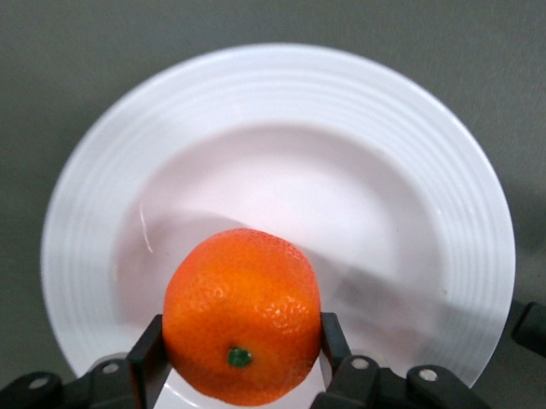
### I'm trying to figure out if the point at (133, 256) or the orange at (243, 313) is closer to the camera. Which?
the orange at (243, 313)

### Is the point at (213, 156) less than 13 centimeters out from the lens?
nope

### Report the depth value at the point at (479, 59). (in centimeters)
17.6 centimeters

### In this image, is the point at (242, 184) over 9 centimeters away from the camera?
yep

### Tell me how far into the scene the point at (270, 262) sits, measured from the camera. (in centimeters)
14.2 centimeters

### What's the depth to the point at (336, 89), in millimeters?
156 millimeters

